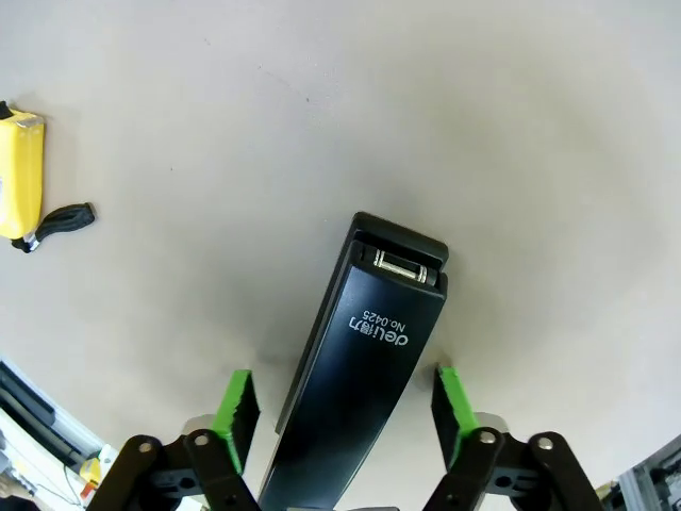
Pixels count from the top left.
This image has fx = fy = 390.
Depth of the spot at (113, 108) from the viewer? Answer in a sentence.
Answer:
The camera is separated from the spot at (113, 108) by 11.7 centimeters.
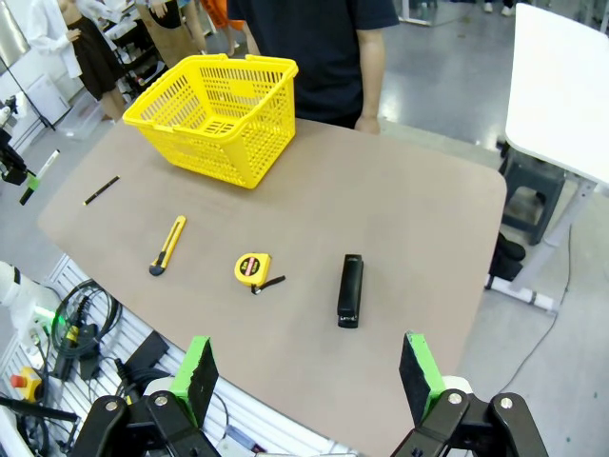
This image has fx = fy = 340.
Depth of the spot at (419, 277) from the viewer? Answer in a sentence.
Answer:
The camera is separated from the spot at (419, 277) by 56.3 centimeters.
